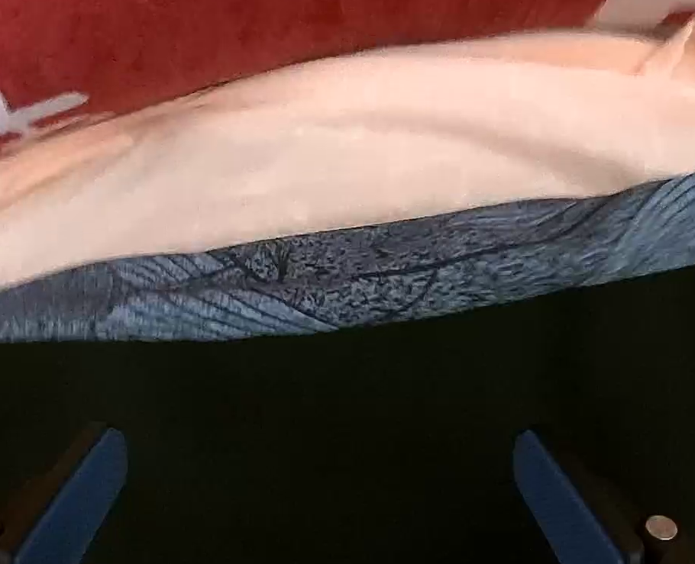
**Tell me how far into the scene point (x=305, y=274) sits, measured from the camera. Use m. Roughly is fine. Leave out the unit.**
0.17

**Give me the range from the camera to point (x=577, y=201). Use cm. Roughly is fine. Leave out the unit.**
16

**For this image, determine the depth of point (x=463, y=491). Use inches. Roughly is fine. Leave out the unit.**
5

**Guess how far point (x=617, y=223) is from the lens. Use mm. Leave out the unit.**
155

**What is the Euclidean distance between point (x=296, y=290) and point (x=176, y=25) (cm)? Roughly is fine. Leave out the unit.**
11

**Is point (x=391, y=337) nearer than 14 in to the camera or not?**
yes

